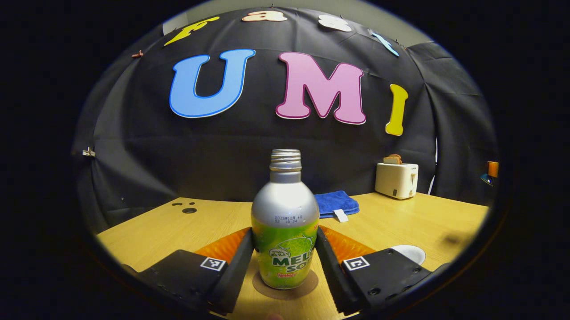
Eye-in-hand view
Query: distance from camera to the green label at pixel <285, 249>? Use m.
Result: ~0.089 m
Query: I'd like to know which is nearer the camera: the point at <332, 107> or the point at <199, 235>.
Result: the point at <199, 235>
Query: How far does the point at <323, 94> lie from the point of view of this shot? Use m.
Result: ~0.427 m
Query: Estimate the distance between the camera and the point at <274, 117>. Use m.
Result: ~0.432 m
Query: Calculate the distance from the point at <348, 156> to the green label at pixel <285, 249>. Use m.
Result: ~0.500 m
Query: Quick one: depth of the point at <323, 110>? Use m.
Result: ~0.442 m
